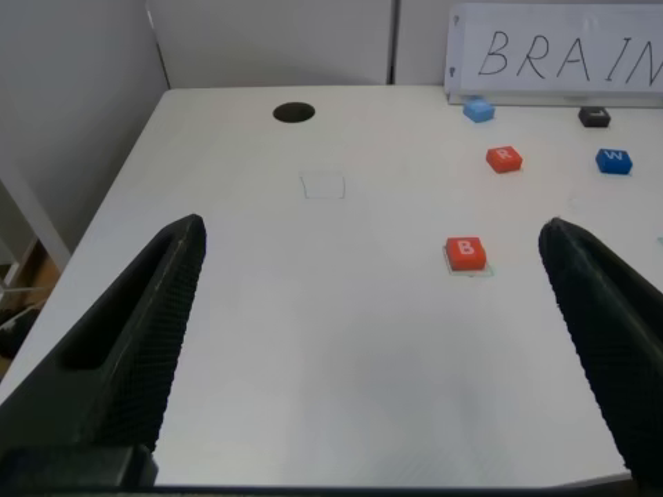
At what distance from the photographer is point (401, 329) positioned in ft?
1.202

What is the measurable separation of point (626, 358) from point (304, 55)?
66.5 centimetres

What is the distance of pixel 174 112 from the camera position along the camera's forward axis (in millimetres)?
631

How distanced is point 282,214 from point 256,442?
0.775 ft

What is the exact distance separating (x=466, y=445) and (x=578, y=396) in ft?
0.311

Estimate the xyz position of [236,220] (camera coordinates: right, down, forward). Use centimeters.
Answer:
(-9.8, -3.0, 46.4)

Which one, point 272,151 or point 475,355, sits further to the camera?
point 272,151

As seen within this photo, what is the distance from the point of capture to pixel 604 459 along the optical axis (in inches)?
11.45

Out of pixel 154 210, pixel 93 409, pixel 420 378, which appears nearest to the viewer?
pixel 93 409

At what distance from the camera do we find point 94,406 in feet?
0.235

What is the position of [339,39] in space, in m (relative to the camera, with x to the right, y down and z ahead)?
(0.011, -0.304, 0.644)

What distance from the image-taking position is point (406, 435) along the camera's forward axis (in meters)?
0.304

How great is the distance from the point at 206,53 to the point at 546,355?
640 mm

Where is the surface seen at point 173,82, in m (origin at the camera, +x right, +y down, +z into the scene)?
(-0.274, -0.288, 0.769)

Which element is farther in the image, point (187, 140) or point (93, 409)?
point (187, 140)

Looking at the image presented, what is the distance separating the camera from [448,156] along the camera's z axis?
541mm

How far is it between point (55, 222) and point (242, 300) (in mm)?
292

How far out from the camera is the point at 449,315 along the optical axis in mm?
375

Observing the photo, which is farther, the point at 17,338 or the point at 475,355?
the point at 17,338

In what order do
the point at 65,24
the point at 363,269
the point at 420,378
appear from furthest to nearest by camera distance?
the point at 65,24, the point at 363,269, the point at 420,378

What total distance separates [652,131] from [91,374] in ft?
2.307

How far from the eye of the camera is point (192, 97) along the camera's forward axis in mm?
659

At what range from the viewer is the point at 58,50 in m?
0.520
